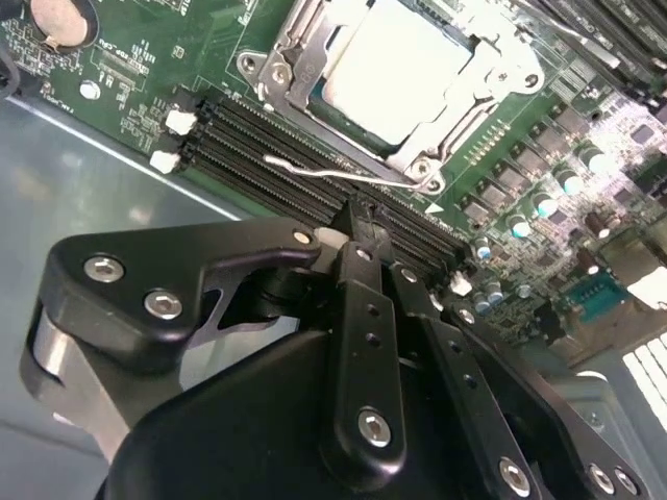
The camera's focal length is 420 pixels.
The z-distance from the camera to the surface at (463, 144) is 175 millimeters.
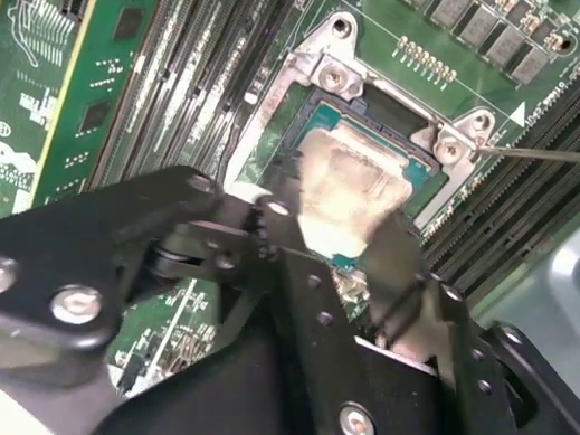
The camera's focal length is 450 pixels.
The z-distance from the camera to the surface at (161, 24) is 134 millimeters.
